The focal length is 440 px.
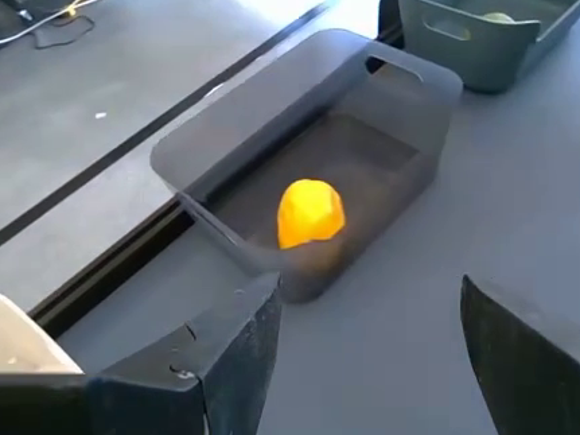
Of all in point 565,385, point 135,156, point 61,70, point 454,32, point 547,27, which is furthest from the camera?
point 61,70

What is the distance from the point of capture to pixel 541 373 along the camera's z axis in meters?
0.067

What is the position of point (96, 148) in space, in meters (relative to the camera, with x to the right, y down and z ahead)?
(-0.755, -0.269, 1.770)

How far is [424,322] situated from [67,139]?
6.194 feet

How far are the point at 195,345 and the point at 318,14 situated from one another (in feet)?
7.366

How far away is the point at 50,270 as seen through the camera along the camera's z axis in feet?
4.717

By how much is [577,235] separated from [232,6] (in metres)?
2.296

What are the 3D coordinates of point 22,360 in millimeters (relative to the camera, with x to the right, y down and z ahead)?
(-171, 92, 290)

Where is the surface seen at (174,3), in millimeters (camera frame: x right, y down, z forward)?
(-609, -1137, 2373)

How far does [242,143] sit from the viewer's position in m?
0.367

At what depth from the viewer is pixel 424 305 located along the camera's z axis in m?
0.288

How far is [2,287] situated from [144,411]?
165.6 cm

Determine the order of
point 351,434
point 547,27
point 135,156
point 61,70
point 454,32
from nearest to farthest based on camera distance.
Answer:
1. point 351,434
2. point 454,32
3. point 547,27
4. point 135,156
5. point 61,70

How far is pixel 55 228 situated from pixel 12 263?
167 millimetres

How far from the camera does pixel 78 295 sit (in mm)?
322

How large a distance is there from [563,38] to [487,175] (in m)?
0.213

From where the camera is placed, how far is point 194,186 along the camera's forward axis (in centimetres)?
35.3

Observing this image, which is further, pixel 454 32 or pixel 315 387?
pixel 454 32

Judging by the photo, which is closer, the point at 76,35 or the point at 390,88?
the point at 390,88

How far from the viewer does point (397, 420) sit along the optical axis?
0.816 feet

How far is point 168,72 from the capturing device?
6.588ft

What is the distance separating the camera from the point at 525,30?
33.7 centimetres

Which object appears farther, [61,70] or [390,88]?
[61,70]
